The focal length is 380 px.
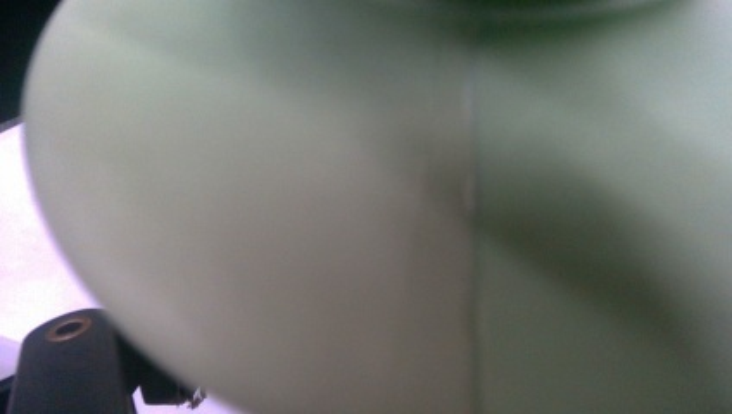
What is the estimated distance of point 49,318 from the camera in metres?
0.246

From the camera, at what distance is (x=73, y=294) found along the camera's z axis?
25.6 cm

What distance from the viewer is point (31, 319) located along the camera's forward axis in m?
0.244
